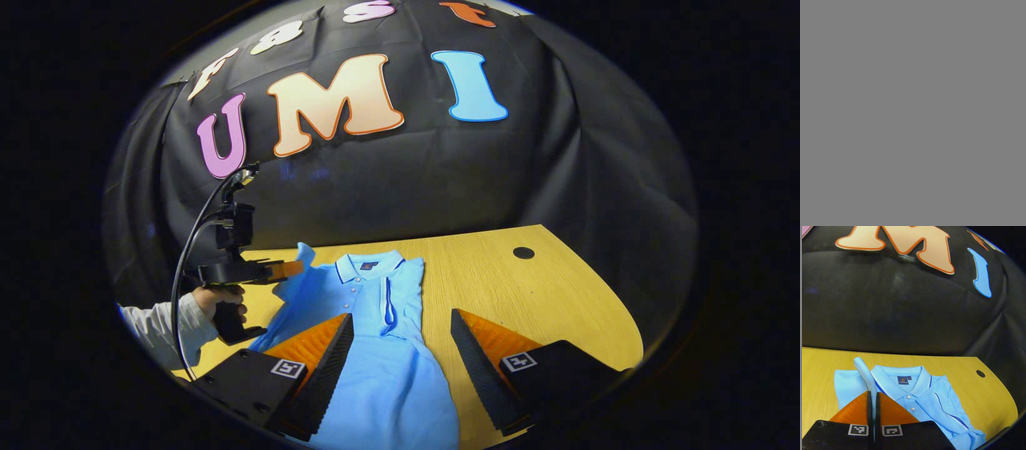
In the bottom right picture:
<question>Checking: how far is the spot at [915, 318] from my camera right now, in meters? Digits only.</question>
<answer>0.315</answer>
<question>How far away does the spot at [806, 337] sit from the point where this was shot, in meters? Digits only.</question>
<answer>0.206</answer>
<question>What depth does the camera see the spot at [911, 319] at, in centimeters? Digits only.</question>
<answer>31.1</answer>
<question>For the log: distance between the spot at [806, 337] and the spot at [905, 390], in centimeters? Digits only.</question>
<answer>29.5</answer>
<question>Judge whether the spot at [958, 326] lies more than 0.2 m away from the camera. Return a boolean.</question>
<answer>true</answer>
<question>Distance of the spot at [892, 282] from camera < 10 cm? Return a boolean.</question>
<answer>false</answer>
